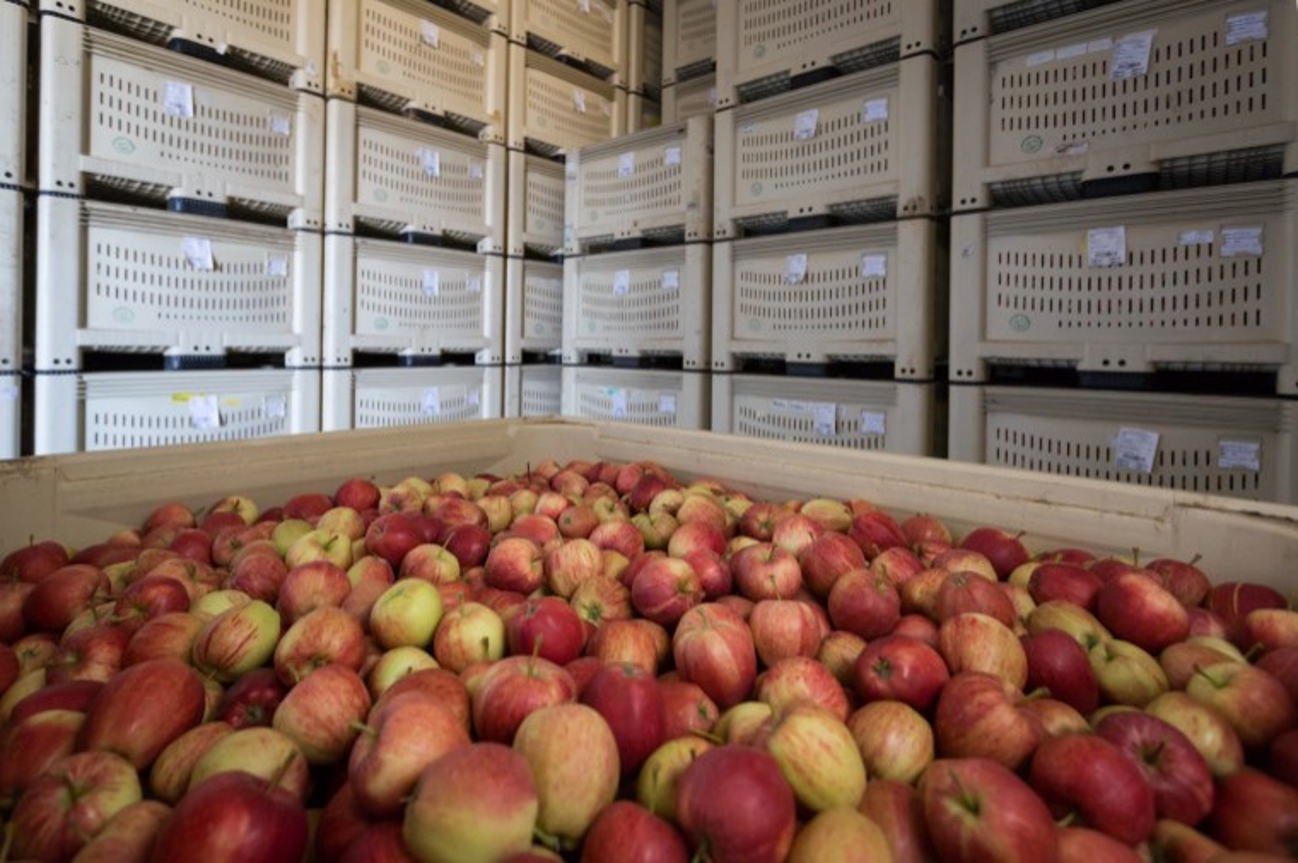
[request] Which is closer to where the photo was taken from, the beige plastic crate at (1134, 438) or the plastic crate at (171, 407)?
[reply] The beige plastic crate
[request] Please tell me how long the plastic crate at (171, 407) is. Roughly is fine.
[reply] 46 in
